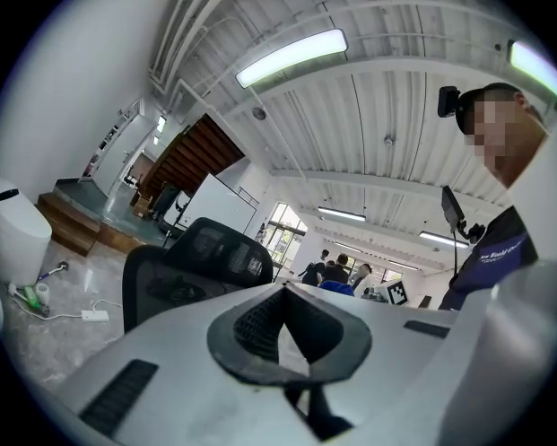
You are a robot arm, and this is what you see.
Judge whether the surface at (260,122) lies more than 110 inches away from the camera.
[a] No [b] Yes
a

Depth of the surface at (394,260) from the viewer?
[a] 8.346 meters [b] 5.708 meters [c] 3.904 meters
c

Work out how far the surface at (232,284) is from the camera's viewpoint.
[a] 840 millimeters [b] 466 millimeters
b

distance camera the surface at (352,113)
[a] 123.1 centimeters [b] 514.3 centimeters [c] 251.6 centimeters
a

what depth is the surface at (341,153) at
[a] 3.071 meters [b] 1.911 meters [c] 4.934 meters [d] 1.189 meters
b

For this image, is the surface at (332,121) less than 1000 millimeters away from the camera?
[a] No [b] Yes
a

